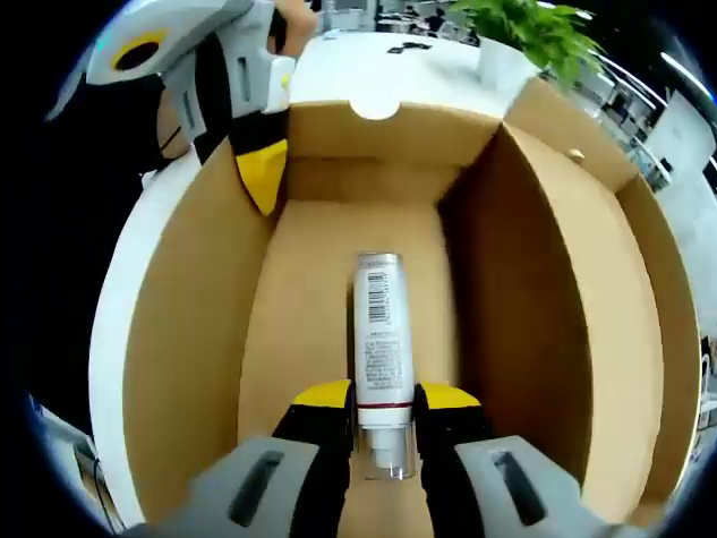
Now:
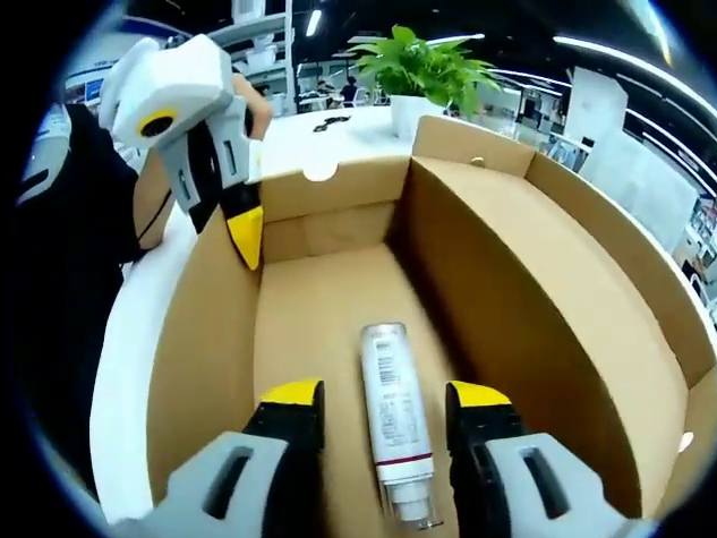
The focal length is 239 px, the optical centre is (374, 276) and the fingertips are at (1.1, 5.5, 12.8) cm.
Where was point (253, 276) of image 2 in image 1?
[267, 217]
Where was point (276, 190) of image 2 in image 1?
[310, 122]
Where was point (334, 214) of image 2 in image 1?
[383, 164]
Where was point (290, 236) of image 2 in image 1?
[323, 176]
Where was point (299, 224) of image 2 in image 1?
[337, 166]
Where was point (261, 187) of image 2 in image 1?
[288, 116]
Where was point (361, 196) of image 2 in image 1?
[422, 151]
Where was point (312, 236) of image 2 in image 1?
[350, 182]
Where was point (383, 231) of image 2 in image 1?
[437, 196]
